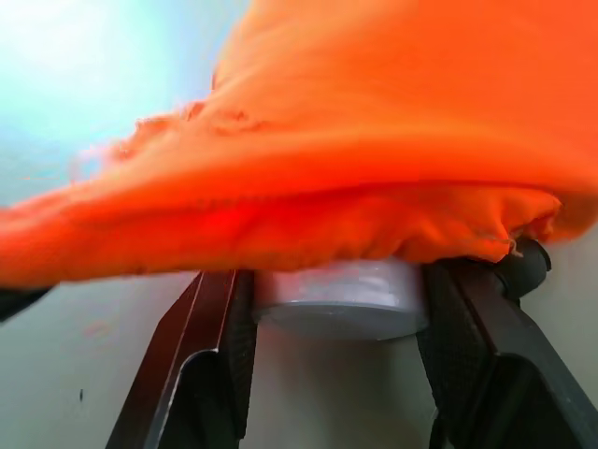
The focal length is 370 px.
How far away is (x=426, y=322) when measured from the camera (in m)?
0.078

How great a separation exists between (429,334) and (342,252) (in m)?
0.030

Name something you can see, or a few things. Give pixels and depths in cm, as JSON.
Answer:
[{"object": "tube", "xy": [337, 297], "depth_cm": 6.8}]

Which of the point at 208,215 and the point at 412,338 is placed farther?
the point at 412,338

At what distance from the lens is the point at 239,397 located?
2.68 inches

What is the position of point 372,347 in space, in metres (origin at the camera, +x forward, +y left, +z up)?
(0.090, -0.019, -0.030)

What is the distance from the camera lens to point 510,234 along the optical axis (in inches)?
2.81

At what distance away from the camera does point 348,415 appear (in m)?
0.085

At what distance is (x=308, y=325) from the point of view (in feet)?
0.272

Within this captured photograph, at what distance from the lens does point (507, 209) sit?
0.067 meters

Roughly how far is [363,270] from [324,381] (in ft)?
0.112

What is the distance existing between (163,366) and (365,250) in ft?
0.129

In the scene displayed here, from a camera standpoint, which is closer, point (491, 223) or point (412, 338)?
point (491, 223)

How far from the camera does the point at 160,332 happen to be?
64 mm

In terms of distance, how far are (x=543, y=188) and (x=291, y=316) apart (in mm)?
53

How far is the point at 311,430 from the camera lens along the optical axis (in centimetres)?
8.4

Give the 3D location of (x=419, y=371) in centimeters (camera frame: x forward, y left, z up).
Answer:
(8.5, -2.8, -3.3)
